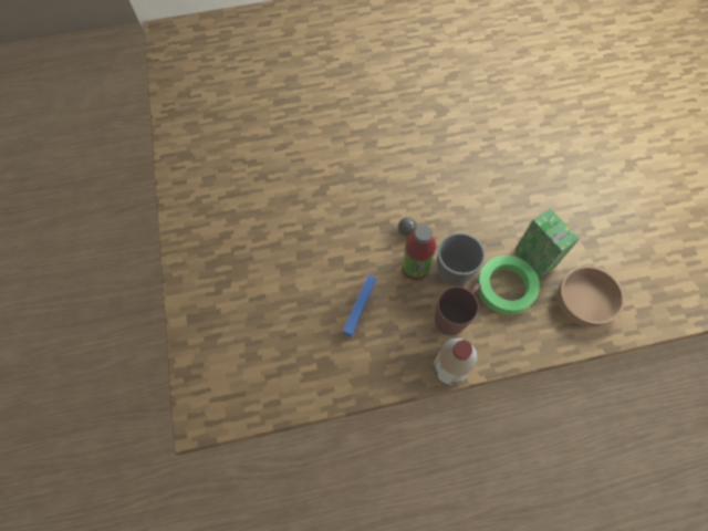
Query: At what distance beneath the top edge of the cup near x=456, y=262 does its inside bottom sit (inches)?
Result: 2.7
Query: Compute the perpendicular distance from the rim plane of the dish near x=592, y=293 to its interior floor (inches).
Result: 1.1
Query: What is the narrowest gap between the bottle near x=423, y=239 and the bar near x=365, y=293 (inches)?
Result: 2.3
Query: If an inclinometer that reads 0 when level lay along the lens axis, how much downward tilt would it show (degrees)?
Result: 66
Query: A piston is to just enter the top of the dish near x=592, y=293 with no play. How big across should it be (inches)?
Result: 4.2
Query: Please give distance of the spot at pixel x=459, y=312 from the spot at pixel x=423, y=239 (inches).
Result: 7.2
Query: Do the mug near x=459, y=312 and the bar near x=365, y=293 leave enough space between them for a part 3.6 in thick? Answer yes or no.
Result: Yes.
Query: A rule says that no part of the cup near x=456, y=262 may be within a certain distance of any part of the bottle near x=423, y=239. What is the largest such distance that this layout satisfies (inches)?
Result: 0.3
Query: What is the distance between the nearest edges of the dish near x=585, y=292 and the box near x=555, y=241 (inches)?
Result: 1.0
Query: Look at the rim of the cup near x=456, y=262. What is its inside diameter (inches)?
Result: 3.2
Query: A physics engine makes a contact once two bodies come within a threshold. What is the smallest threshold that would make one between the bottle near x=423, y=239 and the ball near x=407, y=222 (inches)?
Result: 1.4
